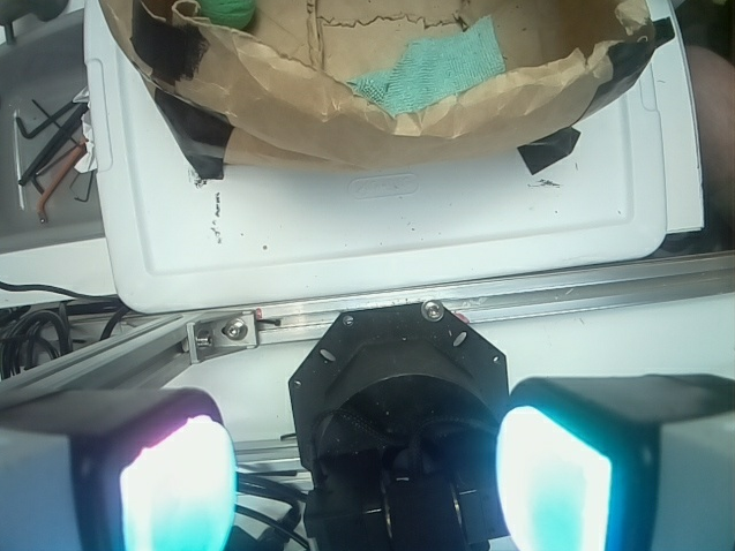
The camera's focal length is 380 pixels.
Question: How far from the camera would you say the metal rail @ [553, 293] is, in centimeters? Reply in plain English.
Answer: In this image, the depth of the metal rail @ [553, 293] is roughly 28.6 centimeters.

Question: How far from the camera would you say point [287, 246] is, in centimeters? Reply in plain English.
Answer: In this image, the depth of point [287, 246] is roughly 27.3 centimeters.

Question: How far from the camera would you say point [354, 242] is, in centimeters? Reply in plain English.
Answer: In this image, the depth of point [354, 242] is roughly 27.5 centimeters.

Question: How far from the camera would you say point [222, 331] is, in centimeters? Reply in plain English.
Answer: In this image, the depth of point [222, 331] is roughly 26.4 centimeters.

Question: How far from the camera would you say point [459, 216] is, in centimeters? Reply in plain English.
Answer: In this image, the depth of point [459, 216] is roughly 28.0 centimeters.

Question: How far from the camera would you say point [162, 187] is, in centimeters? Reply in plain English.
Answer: In this image, the depth of point [162, 187] is roughly 26.8 centimeters.

